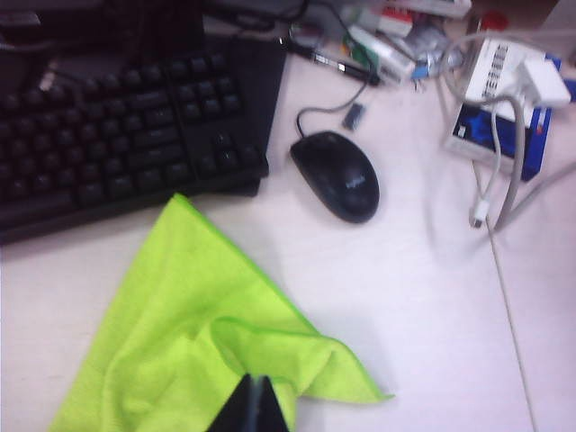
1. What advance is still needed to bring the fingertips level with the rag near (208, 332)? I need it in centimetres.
Close to 16.0 cm.
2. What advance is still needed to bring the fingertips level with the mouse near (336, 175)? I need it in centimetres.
Close to 29.1 cm.
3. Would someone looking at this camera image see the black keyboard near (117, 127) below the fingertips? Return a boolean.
False.
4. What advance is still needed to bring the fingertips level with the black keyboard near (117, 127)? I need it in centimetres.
Close to 29.4 cm.
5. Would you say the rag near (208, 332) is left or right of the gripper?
My answer: left.
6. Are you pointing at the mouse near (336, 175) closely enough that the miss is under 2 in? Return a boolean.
false
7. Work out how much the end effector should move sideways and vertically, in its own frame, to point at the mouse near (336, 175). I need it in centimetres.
Shift 4.5 cm right and 7.2 cm down.
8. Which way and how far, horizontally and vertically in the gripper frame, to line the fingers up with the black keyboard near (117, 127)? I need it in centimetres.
Shift 15.3 cm left and 2.8 cm down.
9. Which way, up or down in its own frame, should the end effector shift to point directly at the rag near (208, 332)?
You'd move down.
